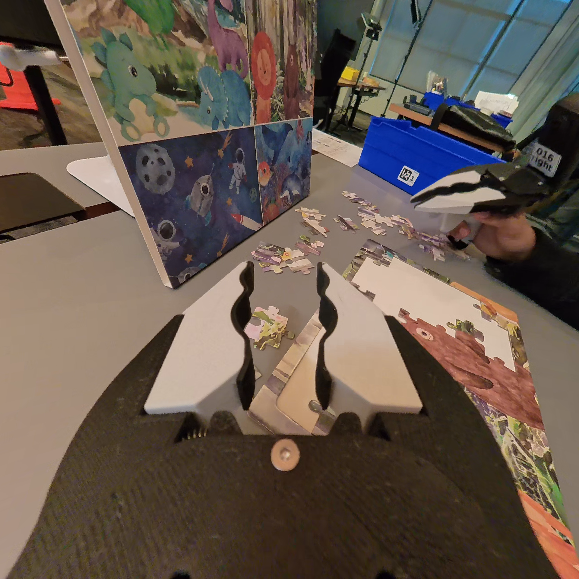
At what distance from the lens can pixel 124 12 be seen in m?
0.133

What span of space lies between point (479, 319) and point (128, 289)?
38.0 cm

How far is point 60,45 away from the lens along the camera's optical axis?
0.444 ft

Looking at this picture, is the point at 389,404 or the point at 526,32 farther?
the point at 526,32

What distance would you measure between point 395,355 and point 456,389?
0.057ft

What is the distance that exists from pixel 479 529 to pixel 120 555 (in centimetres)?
5.9

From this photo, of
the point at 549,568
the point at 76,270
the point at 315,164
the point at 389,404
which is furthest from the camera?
the point at 315,164

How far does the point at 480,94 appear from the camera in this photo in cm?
200.5

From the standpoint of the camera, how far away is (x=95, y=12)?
0.402 feet

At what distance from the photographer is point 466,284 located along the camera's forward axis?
346mm

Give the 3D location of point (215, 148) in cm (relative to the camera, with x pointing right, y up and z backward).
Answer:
(-6.5, 12.5, -21.5)

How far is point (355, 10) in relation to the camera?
4.080 metres

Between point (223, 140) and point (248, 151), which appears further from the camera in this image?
point (248, 151)

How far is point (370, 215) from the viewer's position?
16.90 inches

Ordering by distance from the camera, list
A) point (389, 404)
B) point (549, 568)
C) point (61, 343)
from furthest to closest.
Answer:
point (61, 343) > point (389, 404) > point (549, 568)

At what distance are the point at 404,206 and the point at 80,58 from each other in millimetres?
515

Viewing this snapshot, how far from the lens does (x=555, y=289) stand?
334mm

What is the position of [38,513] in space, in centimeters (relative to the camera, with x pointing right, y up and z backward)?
(-11.5, -10.3, -11.2)

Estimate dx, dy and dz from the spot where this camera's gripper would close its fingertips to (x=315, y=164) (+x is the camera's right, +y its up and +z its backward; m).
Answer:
(0.059, 0.267, -0.395)

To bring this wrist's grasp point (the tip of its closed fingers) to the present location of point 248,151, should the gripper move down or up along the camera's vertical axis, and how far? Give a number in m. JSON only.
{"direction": "up", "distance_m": 0.131}

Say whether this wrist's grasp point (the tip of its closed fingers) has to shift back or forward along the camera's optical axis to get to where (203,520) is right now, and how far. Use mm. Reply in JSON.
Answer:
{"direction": "back", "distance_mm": 111}

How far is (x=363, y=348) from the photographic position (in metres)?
0.080

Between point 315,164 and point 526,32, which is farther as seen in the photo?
point 526,32

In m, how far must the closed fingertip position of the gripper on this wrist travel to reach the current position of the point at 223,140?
0.151

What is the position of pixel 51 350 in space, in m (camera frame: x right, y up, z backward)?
(-0.156, -0.040, -0.159)

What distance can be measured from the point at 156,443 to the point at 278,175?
0.323 m

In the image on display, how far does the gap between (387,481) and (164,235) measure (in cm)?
20.3
